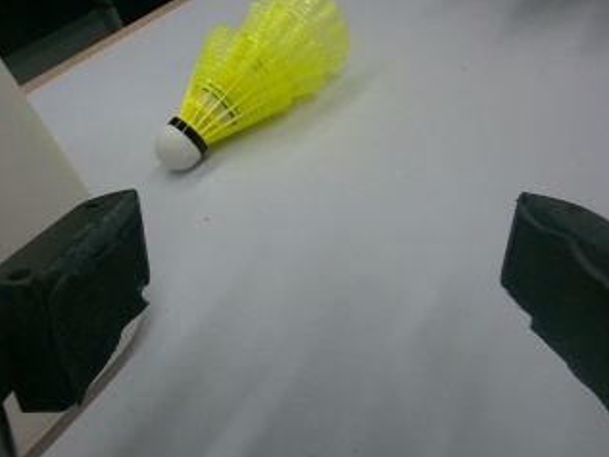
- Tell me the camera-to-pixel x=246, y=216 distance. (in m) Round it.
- I'd say 0.20 m.
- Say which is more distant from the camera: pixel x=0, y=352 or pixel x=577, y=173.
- Pixel x=577, y=173 is deeper.
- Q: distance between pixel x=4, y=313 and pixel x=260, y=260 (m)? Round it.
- Around 0.12 m.
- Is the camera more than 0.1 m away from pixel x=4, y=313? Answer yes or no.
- no
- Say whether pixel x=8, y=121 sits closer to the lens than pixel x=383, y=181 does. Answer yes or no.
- yes
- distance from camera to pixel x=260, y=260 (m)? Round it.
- The depth is 0.18 m.
